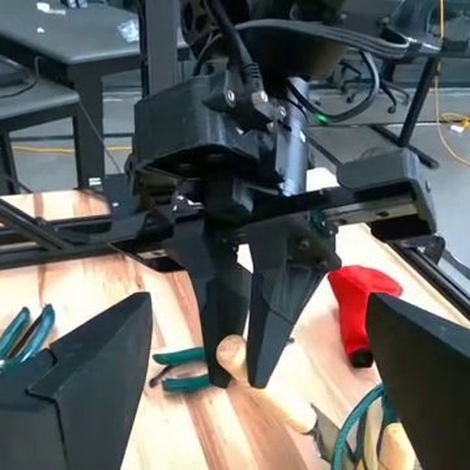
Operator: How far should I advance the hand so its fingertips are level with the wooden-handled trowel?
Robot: 0.079 metres along the approach axis.
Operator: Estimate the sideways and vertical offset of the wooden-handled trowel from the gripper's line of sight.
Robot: The offset is 0.014 metres right and 0.099 metres down.
